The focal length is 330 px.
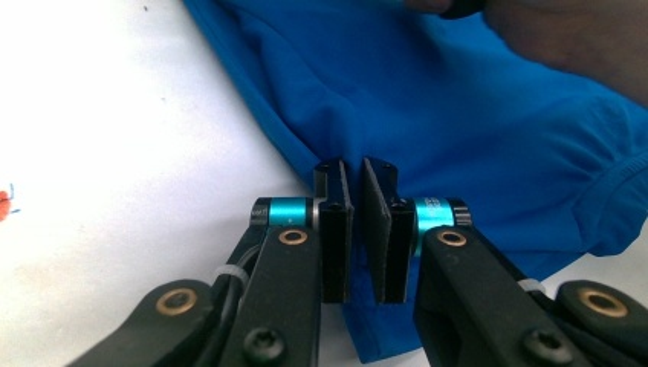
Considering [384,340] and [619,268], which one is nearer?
[384,340]

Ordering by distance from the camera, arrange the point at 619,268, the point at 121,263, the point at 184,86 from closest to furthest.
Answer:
the point at 121,263
the point at 184,86
the point at 619,268

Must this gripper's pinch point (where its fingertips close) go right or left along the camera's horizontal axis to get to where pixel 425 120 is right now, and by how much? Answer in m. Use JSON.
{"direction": "right", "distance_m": 0.034}

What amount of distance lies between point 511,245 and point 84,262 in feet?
0.455

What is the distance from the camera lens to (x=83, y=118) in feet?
0.351

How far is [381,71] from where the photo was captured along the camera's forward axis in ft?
0.496

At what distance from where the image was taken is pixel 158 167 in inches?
4.17

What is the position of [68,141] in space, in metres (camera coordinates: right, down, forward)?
(-0.080, -0.013, 0.102)

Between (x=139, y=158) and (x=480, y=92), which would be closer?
(x=139, y=158)

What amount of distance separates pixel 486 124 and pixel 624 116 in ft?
0.321

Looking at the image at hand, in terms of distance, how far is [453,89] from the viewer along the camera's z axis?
0.163 m

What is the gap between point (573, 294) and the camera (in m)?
0.057

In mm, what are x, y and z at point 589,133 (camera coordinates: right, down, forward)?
(139, -26, 172)

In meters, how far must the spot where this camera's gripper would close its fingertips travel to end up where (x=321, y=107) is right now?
0.030

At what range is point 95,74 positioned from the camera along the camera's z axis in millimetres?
116

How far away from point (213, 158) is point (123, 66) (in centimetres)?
5.0

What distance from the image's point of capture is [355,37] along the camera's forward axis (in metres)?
0.154

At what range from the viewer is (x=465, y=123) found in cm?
15.2

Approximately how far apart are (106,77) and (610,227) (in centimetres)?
21.4

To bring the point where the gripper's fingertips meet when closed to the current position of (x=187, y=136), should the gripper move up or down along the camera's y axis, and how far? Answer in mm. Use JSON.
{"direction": "up", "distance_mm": 18}

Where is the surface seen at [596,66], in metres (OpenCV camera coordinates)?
(0.102, -0.044, 0.123)

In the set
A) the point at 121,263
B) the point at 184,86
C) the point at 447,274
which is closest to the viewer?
the point at 447,274

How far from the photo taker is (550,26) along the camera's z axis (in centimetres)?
12.5

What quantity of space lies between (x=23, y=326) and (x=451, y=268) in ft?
0.324

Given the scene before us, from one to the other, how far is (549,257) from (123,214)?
0.514 ft

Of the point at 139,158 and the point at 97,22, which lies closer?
the point at 139,158

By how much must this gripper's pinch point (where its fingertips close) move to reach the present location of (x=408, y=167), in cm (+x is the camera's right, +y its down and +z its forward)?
(2.2, -0.8, 1.2)
